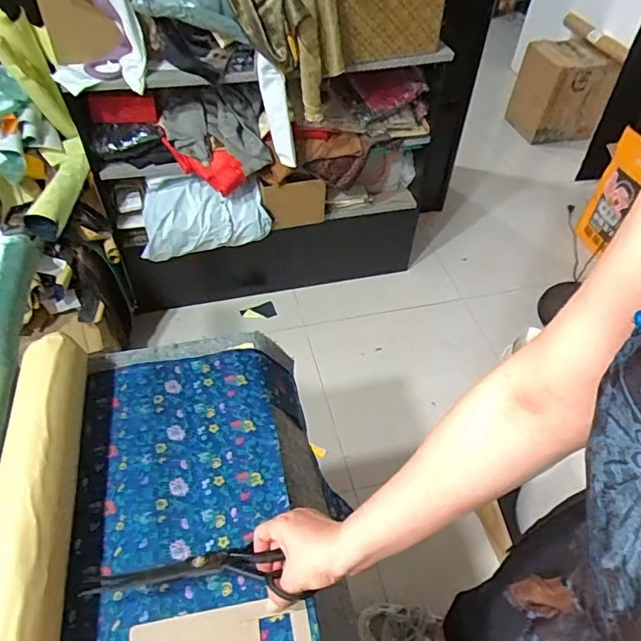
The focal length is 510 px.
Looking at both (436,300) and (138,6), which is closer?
(138,6)

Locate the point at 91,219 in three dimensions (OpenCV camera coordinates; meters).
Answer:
(-0.630, -0.277, 1.394)

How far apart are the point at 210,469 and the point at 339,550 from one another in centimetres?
22.5

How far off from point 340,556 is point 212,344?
38.9cm

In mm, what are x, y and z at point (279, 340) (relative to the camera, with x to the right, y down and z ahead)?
(-140, 67, 1721)

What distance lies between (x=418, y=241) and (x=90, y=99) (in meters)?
1.304

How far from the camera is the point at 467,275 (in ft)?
6.570

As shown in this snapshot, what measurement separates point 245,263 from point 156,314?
36.6 cm

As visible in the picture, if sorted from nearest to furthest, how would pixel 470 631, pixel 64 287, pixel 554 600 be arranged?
pixel 554 600, pixel 470 631, pixel 64 287

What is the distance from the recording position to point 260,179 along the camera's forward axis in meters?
1.485

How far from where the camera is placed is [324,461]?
1451 millimetres

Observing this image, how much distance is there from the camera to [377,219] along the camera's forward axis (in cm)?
178.6

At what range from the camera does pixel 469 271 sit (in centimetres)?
202.6

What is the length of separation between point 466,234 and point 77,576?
1977 mm

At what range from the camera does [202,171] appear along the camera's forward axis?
142.5 centimetres

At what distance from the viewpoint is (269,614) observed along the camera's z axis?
0.532 m

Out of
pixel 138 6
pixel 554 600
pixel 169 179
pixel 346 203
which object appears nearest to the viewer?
pixel 554 600

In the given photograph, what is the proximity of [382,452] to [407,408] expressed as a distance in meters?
0.177

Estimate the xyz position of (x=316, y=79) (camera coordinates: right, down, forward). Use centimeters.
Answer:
(-1.0, -60.4, 127.1)

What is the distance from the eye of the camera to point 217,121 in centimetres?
141.2

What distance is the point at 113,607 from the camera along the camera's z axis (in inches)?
21.03

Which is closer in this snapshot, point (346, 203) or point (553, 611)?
point (553, 611)

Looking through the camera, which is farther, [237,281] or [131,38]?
[237,281]
